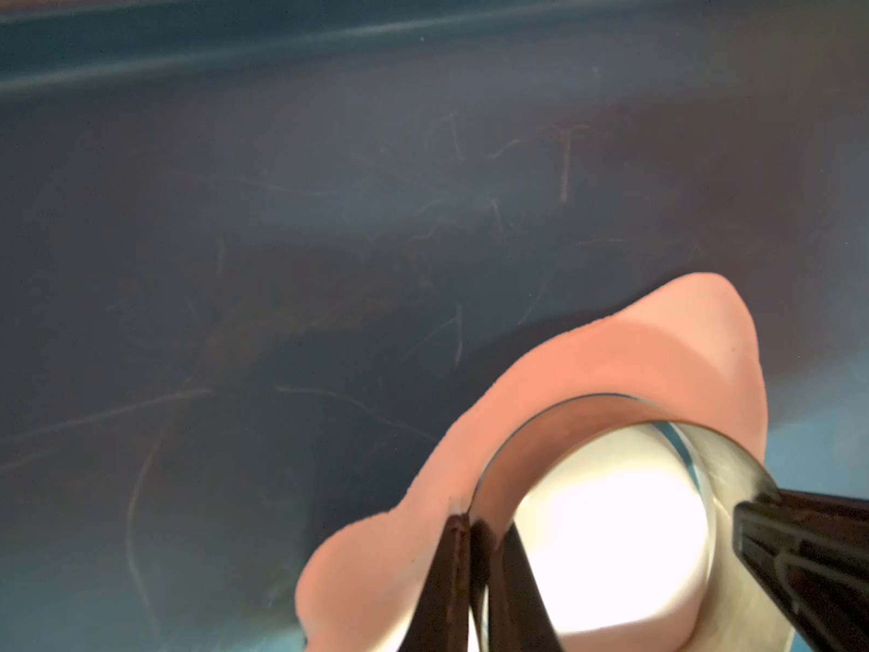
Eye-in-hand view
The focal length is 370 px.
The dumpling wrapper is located 3.1 in from the end effector's fingertips.
